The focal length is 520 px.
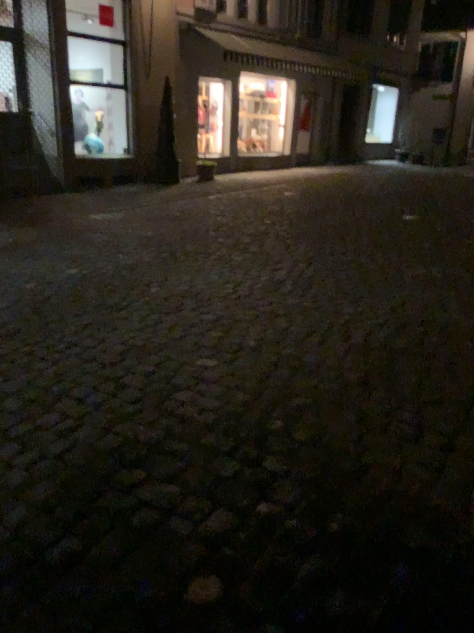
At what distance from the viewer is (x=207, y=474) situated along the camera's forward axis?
2.12 m

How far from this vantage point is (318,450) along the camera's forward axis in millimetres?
2254

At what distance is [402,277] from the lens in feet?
15.6

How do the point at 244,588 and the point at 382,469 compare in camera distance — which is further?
the point at 382,469

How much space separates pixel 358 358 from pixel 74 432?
1.68 meters

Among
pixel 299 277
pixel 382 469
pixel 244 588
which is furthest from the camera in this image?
pixel 299 277

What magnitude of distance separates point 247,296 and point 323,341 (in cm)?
107

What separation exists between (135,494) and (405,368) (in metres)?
1.70

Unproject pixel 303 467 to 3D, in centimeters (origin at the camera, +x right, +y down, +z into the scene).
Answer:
(28, 65, 213)

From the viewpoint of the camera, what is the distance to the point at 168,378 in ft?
9.77

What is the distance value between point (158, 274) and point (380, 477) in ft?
11.0

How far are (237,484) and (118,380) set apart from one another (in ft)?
3.83

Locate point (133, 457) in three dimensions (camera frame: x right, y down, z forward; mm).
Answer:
(-449, 645, 2258)

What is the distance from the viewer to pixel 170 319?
387 cm

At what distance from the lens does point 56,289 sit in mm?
4652

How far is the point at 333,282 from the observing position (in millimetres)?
4672

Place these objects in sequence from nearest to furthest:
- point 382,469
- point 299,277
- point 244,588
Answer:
point 244,588 → point 382,469 → point 299,277

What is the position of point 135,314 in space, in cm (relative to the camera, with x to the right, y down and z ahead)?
(-77, 3, 399)

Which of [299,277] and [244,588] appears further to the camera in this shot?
[299,277]

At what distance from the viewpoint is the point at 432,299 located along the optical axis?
4117 millimetres

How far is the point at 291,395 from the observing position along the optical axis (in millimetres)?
2752

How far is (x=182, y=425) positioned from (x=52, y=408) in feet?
2.41
